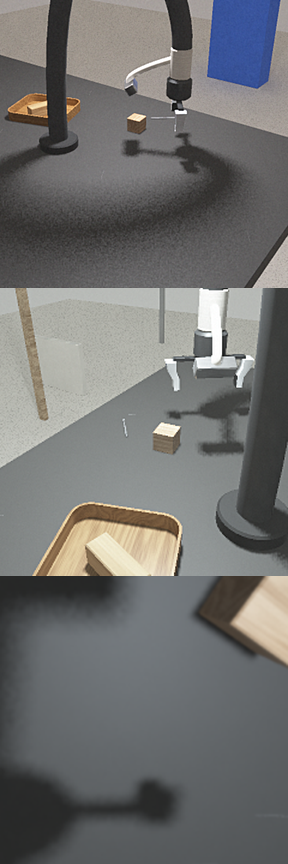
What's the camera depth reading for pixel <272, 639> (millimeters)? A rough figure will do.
Pixel <272, 639> sits 102 millimeters from the camera.
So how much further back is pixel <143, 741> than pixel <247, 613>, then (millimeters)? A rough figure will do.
The depth of pixel <143, 741> exceeds that of pixel <247, 613> by 55 millimeters.
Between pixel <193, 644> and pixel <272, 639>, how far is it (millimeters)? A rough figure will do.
Going straight from pixel <272, 639> to pixel <193, 644> covers 38 millimeters.
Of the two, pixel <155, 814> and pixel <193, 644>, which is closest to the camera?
In the depth comparison of pixel <155, 814> and pixel <193, 644>, the closer one is pixel <193, 644>.
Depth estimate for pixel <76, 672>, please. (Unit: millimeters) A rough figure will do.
Pixel <76, 672> has a depth from the camera of 131 millimeters.
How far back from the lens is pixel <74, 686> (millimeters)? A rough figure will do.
The z-distance from the camera to pixel <74, 686> is 133 millimeters.
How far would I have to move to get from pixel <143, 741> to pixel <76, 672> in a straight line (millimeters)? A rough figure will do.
Straight-line distance, pixel <143, 741> to pixel <76, 672>: 51 millimeters.
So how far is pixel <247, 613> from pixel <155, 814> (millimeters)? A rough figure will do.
The distance from pixel <247, 613> to pixel <155, 814> is 124 millimeters.
